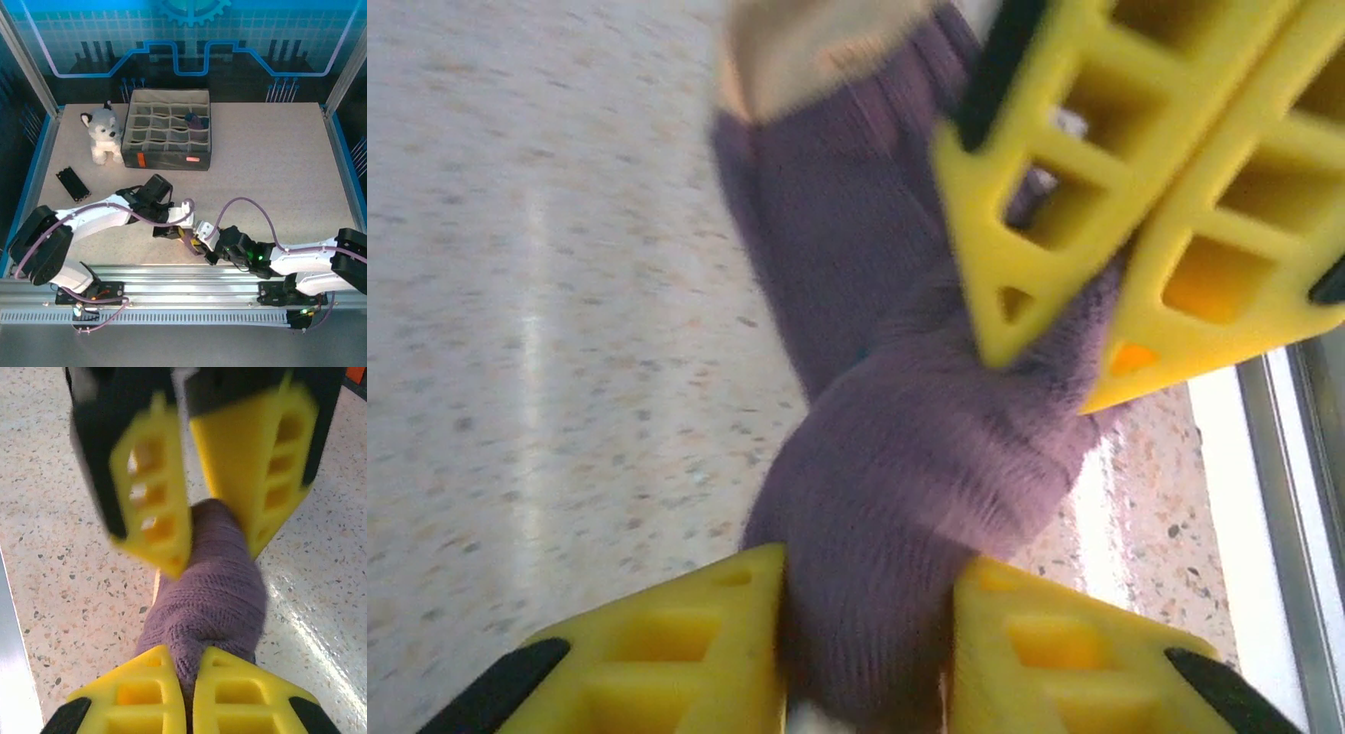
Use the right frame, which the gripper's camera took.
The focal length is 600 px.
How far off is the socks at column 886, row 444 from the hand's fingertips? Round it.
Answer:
around 0.03 metres
